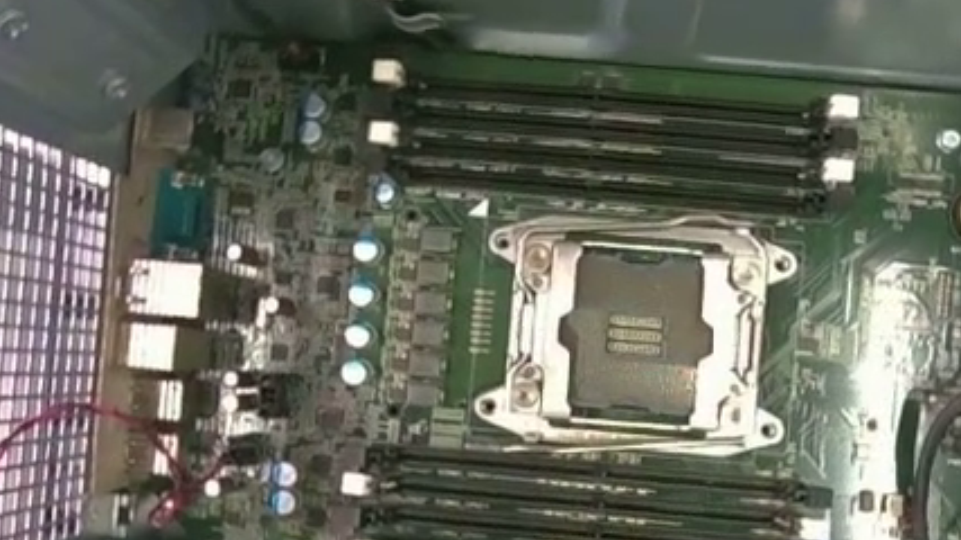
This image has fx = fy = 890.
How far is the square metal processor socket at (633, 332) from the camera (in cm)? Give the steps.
Real span ≈ 8.3 cm
Endpoints: (512, 328), (762, 337)
Apparent span = √((762 - 512)² + (337 - 328)²) = 250 px
Distance from the camera = focal length · real span / apparent span = 890 · 8.3 / 250 = 29.5 cm
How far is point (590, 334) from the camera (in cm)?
29.8
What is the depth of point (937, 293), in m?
0.297
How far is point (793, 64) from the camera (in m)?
0.292
